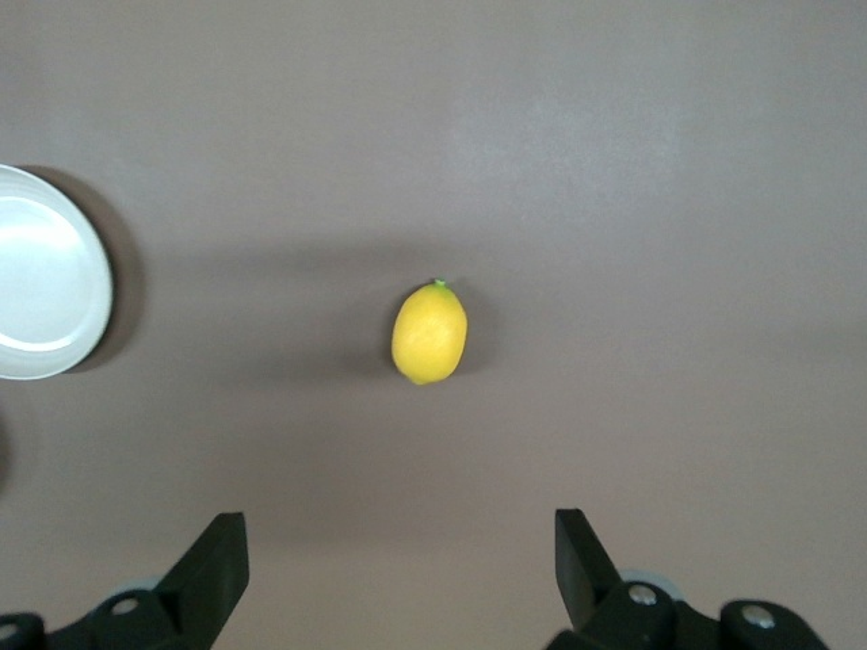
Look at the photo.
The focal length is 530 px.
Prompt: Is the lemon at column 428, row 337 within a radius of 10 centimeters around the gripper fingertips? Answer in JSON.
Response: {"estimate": false}

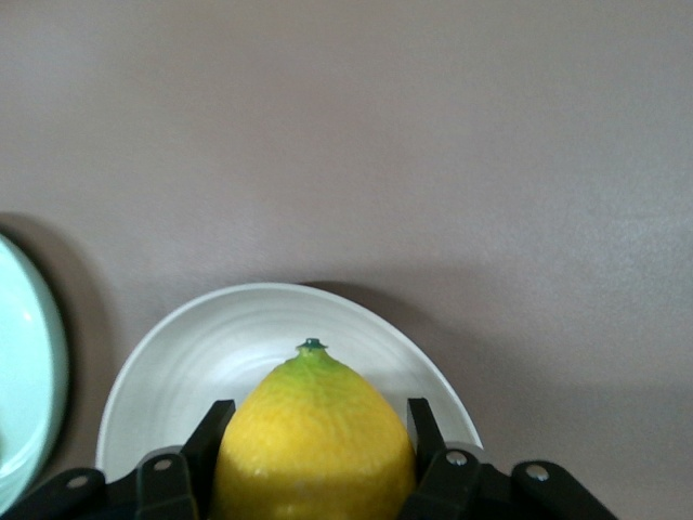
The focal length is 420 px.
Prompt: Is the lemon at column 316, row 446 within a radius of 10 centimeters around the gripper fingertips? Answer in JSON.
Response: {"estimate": true}

